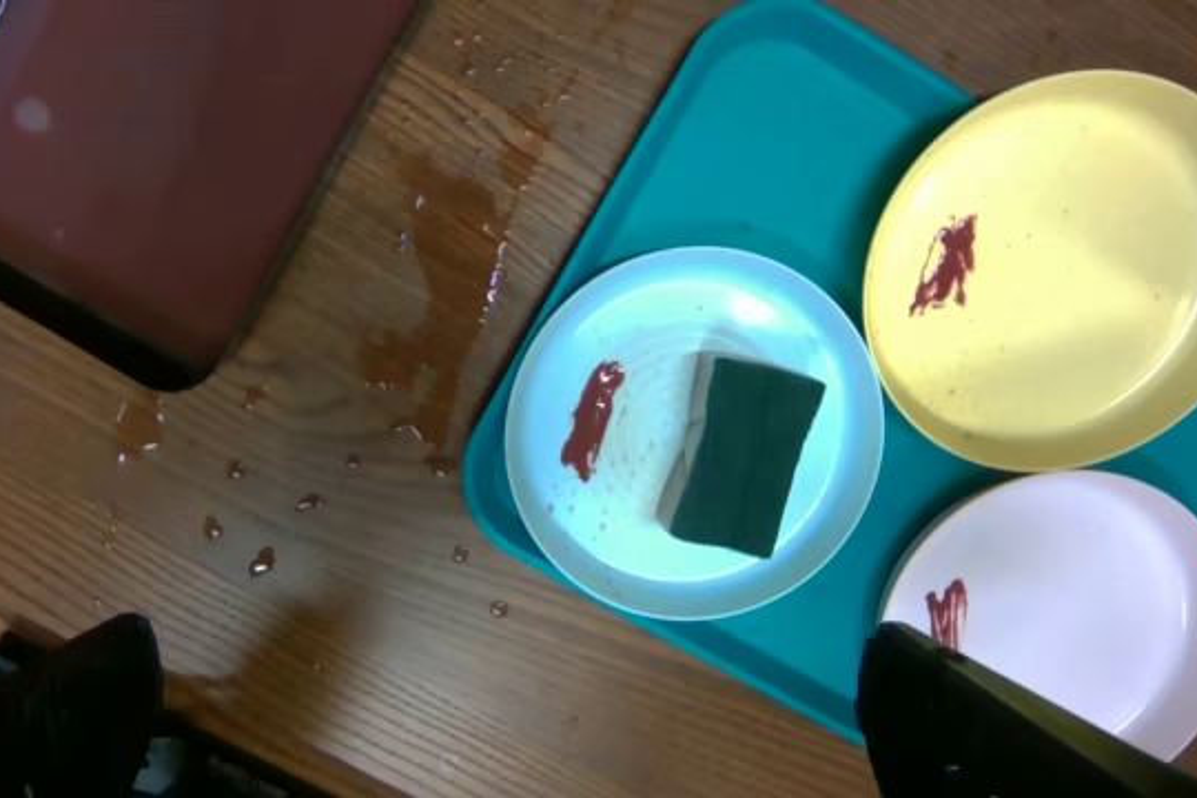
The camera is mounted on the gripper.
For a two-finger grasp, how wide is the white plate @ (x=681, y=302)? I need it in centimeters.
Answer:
18.6
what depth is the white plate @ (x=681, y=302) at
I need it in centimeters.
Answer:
35.9
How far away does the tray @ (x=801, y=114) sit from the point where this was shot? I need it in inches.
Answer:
13.8
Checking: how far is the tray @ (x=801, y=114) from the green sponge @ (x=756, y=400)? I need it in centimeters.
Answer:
14.3
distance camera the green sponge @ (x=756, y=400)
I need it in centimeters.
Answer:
33.9
